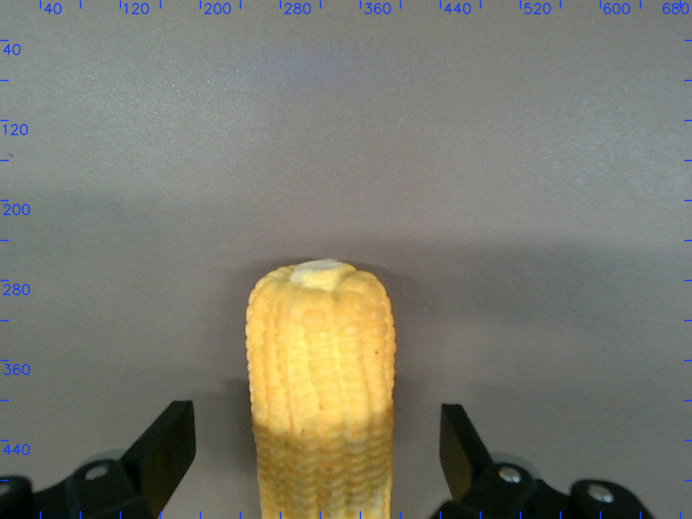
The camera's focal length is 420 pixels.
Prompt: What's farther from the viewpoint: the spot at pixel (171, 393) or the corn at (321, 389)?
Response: The spot at pixel (171, 393) is the farther one.

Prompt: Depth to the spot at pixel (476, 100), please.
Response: I'd say 15.0cm.

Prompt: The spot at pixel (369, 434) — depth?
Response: 13.3cm, roughly.

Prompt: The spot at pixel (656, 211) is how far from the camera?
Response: Approximately 15.6cm.

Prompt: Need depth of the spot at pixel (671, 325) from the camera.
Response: Around 16.3cm.

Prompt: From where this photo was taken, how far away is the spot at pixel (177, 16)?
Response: It's about 14.7cm away.

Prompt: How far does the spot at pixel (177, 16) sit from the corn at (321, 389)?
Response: roughly 13.7cm

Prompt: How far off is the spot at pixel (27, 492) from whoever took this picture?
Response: Roughly 10.1cm from the viewpoint.

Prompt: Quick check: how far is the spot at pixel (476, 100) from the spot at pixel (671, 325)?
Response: Best guess: 11.7cm.

